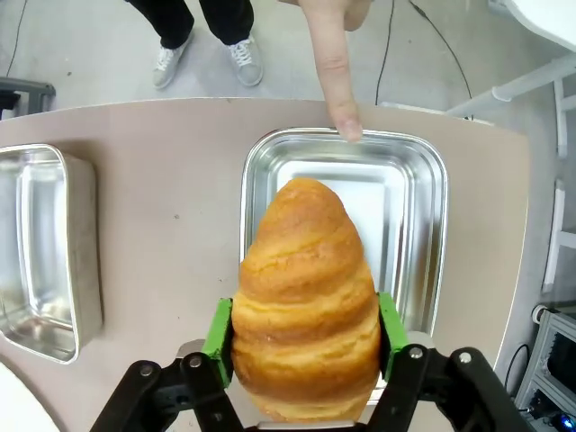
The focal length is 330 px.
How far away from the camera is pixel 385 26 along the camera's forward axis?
3.366ft

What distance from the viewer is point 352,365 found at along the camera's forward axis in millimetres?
111

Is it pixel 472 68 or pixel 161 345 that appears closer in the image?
pixel 161 345

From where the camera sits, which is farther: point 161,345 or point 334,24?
point 161,345

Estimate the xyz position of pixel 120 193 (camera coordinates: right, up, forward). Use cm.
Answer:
(-14.3, 2.5, 25.2)

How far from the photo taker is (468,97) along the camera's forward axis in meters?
1.030

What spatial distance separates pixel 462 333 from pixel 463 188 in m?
0.128

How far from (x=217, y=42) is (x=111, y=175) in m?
1.031

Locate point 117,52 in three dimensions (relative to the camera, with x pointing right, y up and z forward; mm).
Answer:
(-709, 706, 1091)

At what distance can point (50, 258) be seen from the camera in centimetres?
26.4

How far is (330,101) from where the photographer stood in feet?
0.559

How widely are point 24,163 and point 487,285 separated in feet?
1.452

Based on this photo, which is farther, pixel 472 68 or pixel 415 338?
pixel 472 68

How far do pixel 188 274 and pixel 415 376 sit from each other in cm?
20.4

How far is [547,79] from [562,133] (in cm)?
86.2

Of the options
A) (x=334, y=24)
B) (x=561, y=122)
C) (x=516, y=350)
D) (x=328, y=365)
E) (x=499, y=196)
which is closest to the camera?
(x=328, y=365)

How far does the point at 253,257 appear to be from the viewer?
0.123 m

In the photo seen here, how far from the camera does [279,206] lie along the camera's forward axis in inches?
4.81

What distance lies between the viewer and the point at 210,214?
24.9 centimetres

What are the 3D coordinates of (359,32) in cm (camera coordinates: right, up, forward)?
(26.0, 69.4, 103.2)

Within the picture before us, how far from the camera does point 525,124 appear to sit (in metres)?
1.027

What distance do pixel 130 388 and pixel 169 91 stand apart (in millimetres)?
1203

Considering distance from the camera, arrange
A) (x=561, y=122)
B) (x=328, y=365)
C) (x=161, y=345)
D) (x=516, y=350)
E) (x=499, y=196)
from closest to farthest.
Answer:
(x=328, y=365)
(x=499, y=196)
(x=161, y=345)
(x=561, y=122)
(x=516, y=350)
